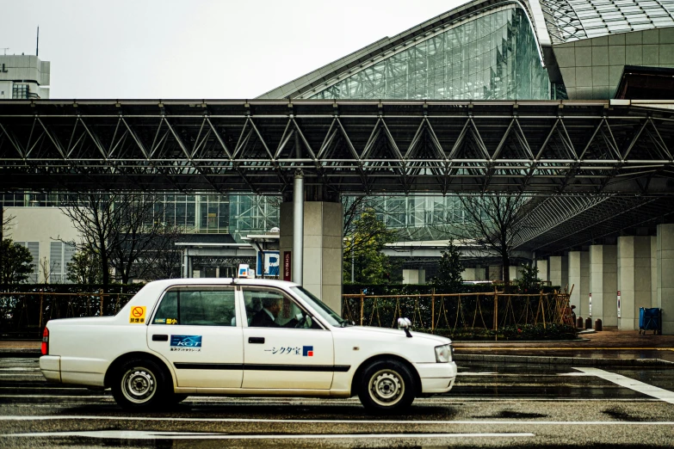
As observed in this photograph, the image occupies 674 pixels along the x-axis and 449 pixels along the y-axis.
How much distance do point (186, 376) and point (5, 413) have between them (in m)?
2.24

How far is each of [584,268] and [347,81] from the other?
3128 cm

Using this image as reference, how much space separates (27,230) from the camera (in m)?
68.8

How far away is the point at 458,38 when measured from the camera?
73000 mm

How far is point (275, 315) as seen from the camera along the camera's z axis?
996cm

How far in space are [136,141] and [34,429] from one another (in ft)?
49.4

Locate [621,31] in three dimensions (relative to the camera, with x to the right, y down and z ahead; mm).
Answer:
(10868, -7371, 29734)

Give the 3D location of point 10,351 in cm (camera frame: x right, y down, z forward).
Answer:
(-907, 353, 2167)

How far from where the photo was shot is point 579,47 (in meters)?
28.9

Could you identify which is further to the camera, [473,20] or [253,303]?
[473,20]

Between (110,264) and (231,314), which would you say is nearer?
(231,314)

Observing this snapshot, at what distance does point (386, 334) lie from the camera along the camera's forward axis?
9828 millimetres

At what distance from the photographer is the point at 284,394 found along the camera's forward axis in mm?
9727

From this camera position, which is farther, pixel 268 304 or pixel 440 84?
pixel 440 84

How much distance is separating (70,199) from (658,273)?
1137 inches

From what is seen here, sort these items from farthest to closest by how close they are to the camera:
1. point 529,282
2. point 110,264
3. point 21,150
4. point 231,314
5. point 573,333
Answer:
point 110,264
point 529,282
point 573,333
point 21,150
point 231,314

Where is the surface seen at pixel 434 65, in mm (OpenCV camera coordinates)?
(9234, -15076, 74000)

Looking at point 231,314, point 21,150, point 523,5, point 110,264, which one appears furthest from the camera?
point 523,5

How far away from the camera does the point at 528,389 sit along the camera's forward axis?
1313 centimetres

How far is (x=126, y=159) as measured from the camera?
72.8 ft

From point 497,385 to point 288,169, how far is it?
40.3 feet

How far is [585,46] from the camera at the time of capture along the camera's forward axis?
1137 inches

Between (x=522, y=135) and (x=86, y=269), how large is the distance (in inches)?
1484
